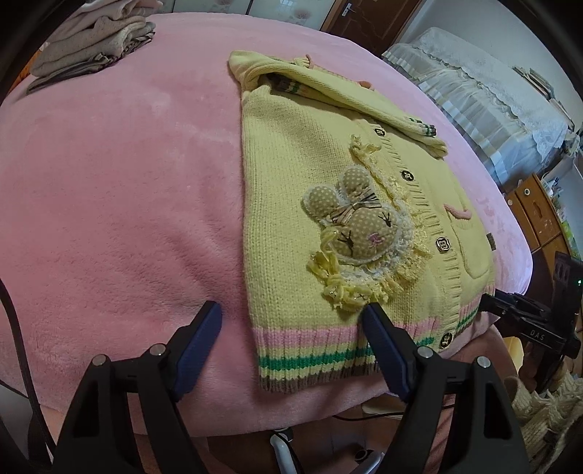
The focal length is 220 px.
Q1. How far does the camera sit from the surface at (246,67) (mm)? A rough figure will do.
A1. 176

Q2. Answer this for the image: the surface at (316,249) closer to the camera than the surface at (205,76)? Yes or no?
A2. Yes.

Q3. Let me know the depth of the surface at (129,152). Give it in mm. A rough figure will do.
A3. 110

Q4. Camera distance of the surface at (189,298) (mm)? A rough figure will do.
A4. 89

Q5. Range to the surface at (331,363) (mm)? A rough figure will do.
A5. 99

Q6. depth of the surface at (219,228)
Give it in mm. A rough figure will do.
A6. 108

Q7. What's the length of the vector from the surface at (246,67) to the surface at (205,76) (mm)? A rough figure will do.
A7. 53

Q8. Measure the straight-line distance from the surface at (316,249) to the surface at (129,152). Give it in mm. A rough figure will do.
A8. 135

